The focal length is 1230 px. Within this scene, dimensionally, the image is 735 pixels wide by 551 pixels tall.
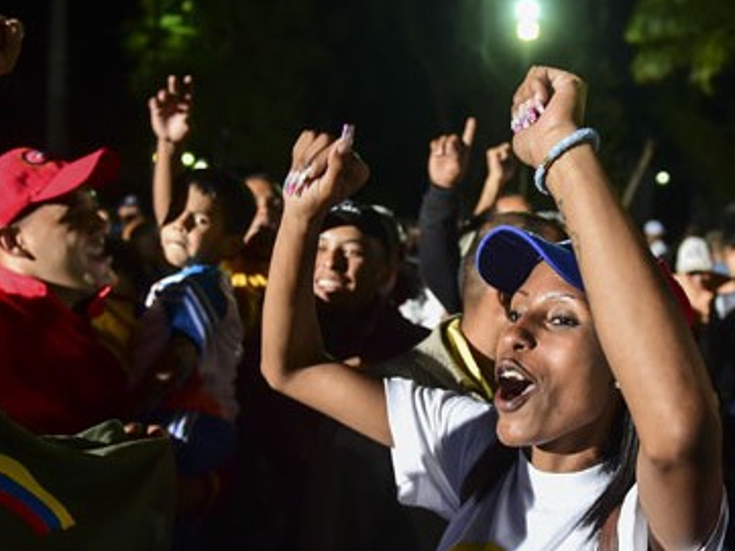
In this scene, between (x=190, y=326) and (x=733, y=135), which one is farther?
(x=733, y=135)

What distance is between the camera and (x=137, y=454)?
305cm

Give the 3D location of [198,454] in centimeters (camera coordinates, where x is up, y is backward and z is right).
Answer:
(-59, -410, -55)

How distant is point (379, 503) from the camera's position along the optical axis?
3803 mm

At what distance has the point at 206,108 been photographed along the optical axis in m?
25.6

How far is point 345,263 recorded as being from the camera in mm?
4985

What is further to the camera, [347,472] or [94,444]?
[347,472]

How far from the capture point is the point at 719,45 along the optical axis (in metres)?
33.7

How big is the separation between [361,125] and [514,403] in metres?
31.5

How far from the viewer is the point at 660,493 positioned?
2.05 meters

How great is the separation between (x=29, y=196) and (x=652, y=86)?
37.6 m

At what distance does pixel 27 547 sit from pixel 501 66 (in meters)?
32.5

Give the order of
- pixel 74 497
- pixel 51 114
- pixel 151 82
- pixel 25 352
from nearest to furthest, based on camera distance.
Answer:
pixel 74 497, pixel 25 352, pixel 51 114, pixel 151 82

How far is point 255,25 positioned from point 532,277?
24.6 meters

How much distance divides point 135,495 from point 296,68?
25.1 m

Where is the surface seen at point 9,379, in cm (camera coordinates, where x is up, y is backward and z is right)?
(-28, -345, -98)

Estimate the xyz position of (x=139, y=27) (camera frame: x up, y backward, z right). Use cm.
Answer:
(505, -2555, -462)

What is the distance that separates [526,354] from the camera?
8.17ft

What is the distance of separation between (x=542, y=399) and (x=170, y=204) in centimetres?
302

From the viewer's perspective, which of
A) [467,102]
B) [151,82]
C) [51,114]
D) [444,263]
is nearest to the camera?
[444,263]

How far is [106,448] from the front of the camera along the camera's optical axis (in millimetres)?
2996

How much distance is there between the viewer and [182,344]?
161 inches

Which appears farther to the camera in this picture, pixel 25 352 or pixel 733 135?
pixel 733 135
